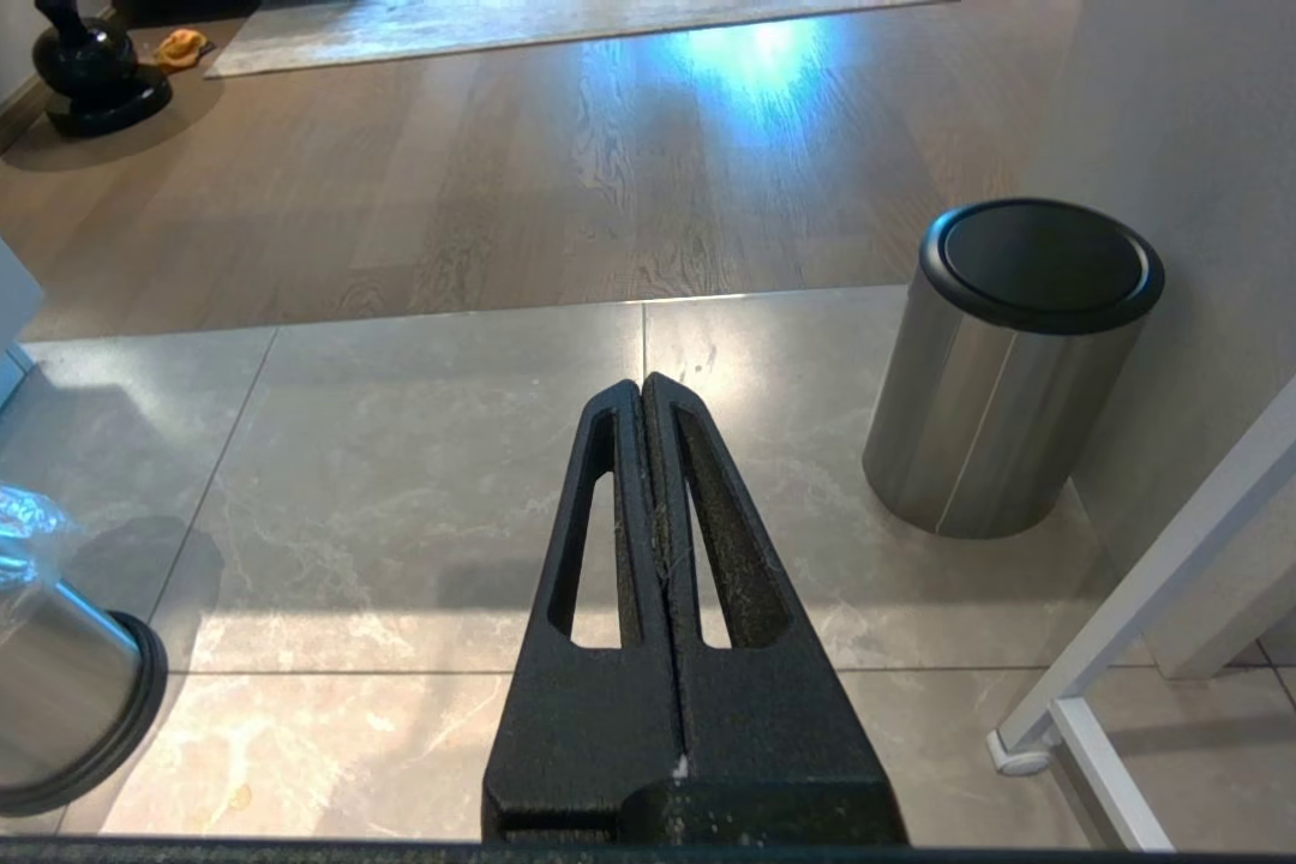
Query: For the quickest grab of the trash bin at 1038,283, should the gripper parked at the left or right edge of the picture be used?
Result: Right
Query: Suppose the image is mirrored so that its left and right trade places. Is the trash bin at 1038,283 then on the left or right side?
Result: Left
